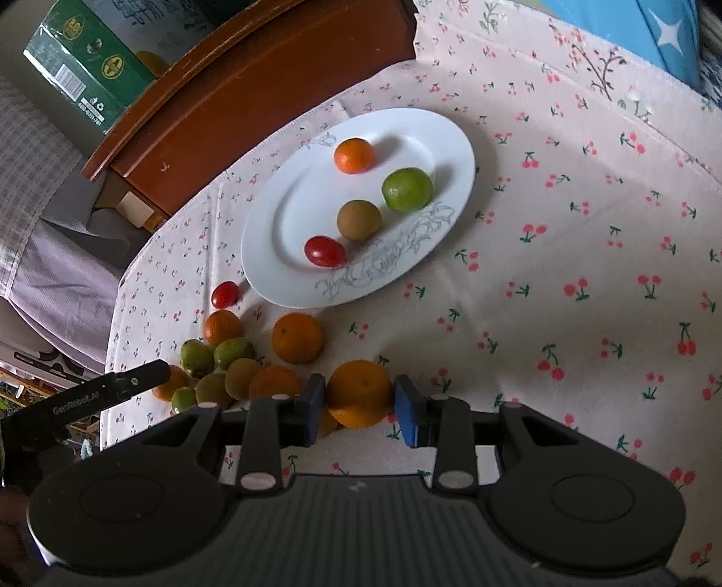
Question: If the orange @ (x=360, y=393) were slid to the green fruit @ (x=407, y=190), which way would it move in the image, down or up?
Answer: up

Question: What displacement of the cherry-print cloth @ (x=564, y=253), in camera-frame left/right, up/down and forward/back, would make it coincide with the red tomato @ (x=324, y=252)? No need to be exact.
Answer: left 135 mm, up 7 mm, forward 62 mm

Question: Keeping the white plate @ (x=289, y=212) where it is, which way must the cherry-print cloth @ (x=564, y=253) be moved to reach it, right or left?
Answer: left

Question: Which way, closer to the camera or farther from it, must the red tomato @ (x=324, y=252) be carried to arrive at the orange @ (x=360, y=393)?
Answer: closer

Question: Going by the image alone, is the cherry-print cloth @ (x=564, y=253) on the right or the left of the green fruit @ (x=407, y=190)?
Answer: right

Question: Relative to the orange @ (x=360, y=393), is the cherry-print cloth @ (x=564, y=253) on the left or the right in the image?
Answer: right

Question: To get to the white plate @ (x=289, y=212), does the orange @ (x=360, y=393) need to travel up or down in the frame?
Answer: up

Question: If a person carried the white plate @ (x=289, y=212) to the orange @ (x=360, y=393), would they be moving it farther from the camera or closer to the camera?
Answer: closer

